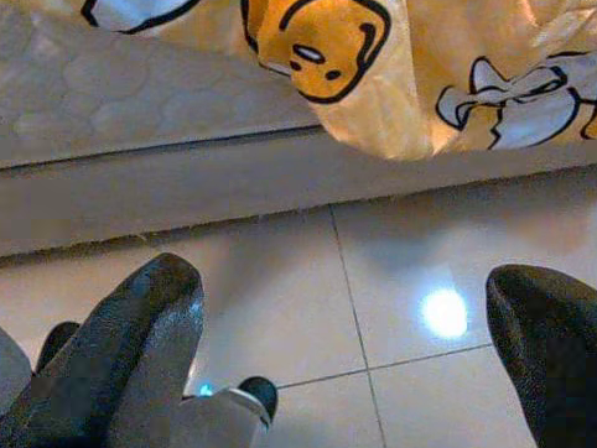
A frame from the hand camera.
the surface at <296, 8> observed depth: 0.323 meters
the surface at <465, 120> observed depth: 0.527 meters
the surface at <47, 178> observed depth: 0.521 meters
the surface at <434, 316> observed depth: 0.715 meters
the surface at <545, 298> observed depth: 0.081 meters
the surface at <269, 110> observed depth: 0.488 meters
